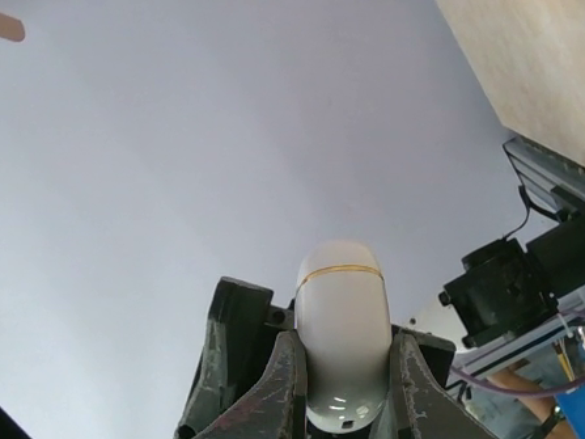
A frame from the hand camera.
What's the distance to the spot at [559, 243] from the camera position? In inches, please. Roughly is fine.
19 inches
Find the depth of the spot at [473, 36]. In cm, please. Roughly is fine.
59 centimetres
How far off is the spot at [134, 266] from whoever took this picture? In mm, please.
901 millimetres
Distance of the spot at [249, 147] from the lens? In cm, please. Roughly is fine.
83 centimetres
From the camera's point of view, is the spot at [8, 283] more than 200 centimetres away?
no
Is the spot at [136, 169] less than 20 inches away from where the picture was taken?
no
